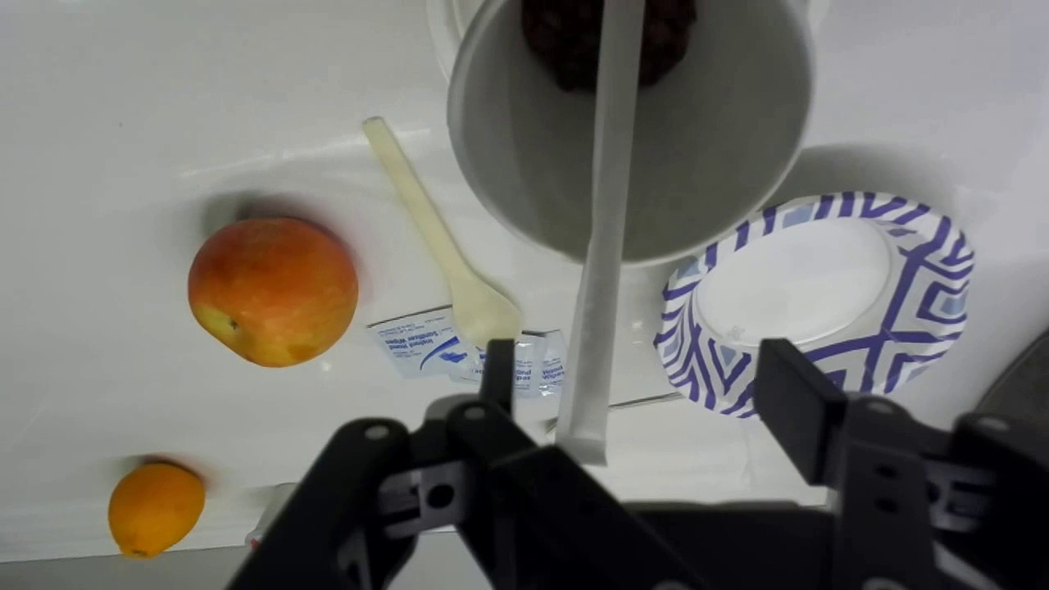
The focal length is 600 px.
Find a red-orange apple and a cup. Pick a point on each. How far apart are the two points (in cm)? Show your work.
Red-orange apple: at (271, 271), depth ≈ 26.8 cm
Cup: at (723, 113), depth ≈ 18.5 cm
Gap across the image ≈ 18.0 cm
Depth gap = 26.8 - 18.5 = 8.3 cm
Total distance = sqrt(gap across the image^2 + depth gap^2) = sqrt(18.0^2 + 8.3^2) = 19.8 cm
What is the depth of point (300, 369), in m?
0.38
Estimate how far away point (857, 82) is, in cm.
24.2
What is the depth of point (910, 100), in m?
0.25
